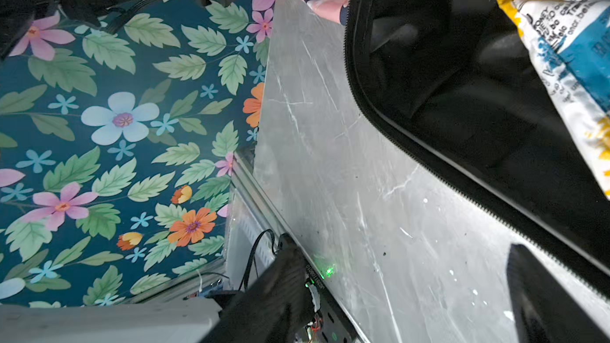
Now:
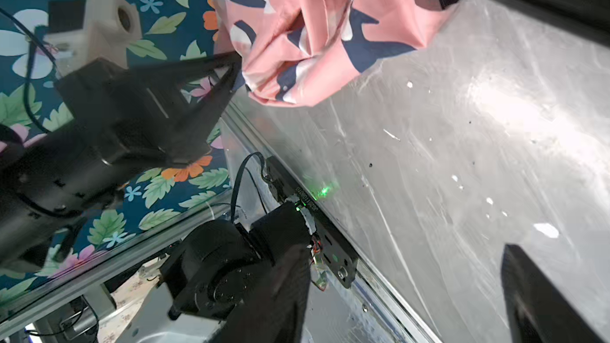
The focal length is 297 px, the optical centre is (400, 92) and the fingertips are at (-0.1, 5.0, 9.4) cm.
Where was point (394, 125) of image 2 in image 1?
[409, 226]
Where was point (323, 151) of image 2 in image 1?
[341, 236]
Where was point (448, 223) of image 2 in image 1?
[443, 307]
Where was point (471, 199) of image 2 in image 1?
[462, 289]
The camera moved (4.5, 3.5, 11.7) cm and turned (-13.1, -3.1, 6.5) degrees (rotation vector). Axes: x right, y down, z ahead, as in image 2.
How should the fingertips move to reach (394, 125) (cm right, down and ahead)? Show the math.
In image 1: (409, 226)
Lens distortion: small
Corrected for the turn = (409, 226) rotated by (13.1, 3.1, -6.5) degrees = (434, 149)
Shift in x = 434 - 394 = 40 px
Pixels from centre = 434 - 400 = 34 px
Depth = (focal length * move right - pixels from centre * move ahead) / shift = (297 * 4.5 - 34 * 11.7) / 40 = (1336.5 - 397.8) / 40 = 938.7 / 40 = 23.5 cm
Right of the camera = (x - centre x) * depth / focal length = (394 - 400) * 23.5 / 297 = -0.5 cm
Down from the camera = (y - centre y) * depth / focal length = (125 - 92) * 23.5 / 297 = 2.6 cm
From the fingertips = (right, down, depth) - fingertips = (-0.5, 2.6, 23.5) - (-0.1, 5.0, 9.4) = (-0.4, -2.4, 14.1) cm
Between the fingers? no
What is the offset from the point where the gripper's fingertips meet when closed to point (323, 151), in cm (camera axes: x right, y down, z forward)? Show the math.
In image 1: (341, 236)
Lens distortion: small
Corrected for the turn = (341, 236) rotated by (13.1, 3.1, -6.5) degrees = (373, 163)
Shift in x = 373 - 323 = 50 px
Pixels from centre = 373 - 400 = -27 px
Depth = (focal length * move right - pixels from centre * move ahead) / shift = (297 * 4.5 - (-27) * 11.7) / 50 = (1336.5 - (-315.9)) / 50 = 1652.4 / 50 = 33.0 cm
Right of the camera ≈ -8.6 cm
Down from the camera ≈ 6.3 cm
From the fingertips = (right, down, depth) - fingertips = (-8.6, 6.3, 33.0) - (-0.1, 5.0, 9.4) = (-8.5, 1.3, 23.6) cm
Between the fingers? no
